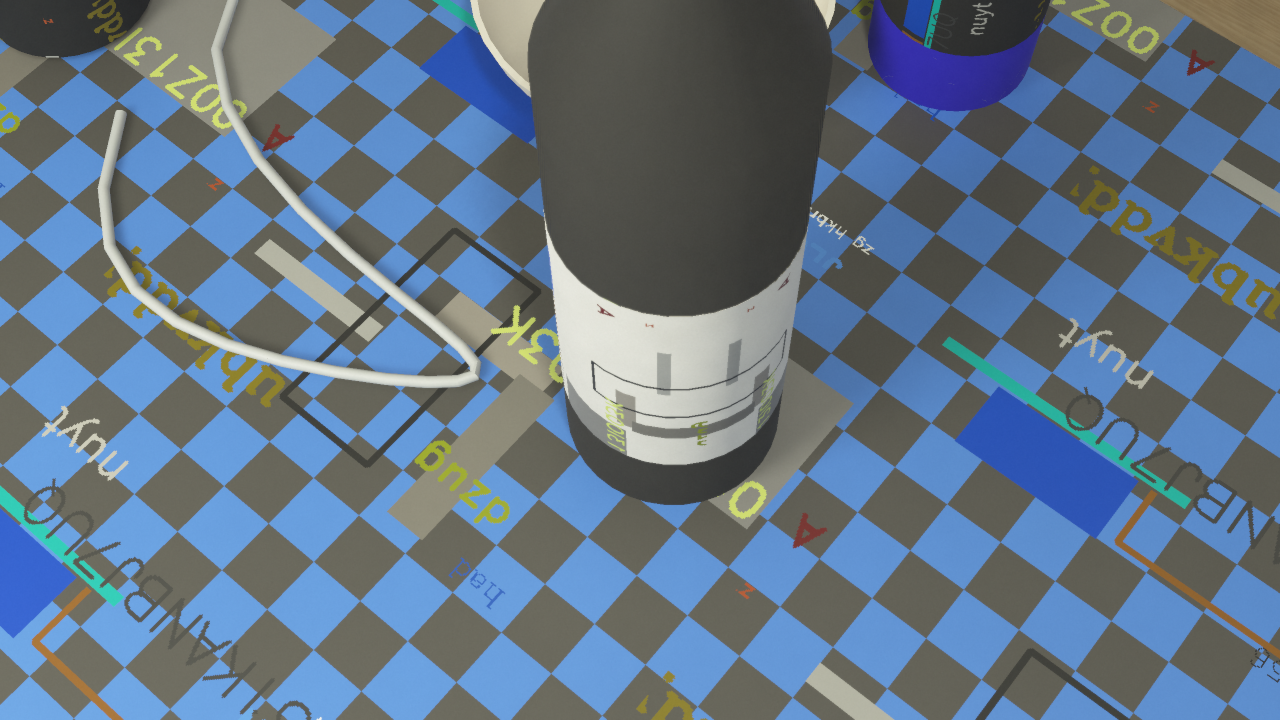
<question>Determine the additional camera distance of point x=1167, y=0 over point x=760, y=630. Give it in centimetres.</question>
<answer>Roughly 125.5 cm.</answer>
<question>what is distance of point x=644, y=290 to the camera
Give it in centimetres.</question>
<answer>That's 50.4 cm.</answer>
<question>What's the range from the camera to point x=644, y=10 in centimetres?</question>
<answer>Maybe 42.2 cm.</answer>
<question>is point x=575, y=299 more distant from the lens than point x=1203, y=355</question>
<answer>No</answer>
